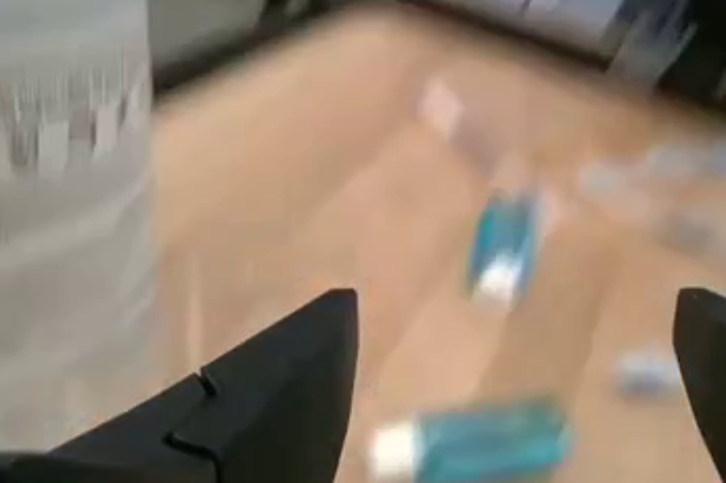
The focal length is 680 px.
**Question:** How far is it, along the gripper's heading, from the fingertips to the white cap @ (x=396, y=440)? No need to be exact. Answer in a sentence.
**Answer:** The fingertips would draw even with the white cap @ (x=396, y=440) after a forward move of 13 centimetres.

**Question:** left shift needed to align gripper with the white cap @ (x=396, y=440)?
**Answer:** yes

